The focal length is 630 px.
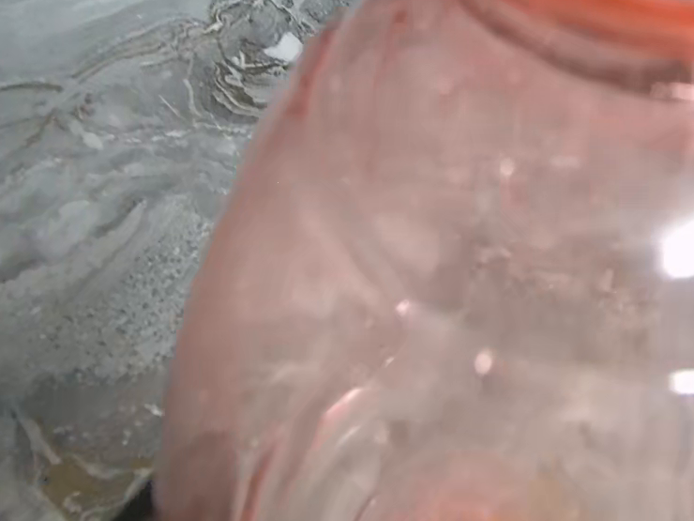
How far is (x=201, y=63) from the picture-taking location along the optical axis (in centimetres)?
31.0

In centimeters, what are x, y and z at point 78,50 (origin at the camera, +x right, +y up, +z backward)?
(-11.5, 8.8, -29.5)

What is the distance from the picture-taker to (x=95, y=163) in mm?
277

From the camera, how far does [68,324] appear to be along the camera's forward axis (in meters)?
0.252

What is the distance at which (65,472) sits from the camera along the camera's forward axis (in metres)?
0.236

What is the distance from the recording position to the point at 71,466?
9.30 inches

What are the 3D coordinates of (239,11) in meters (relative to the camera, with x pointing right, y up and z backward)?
(-0.055, 0.121, -0.329)

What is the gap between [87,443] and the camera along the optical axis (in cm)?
24.0

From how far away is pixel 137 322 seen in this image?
0.846 feet

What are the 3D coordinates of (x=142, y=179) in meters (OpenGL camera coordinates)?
(-0.080, 0.034, -0.279)

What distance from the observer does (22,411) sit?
0.784 feet

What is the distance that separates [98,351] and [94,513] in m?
0.047

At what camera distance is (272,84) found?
31.5 centimetres
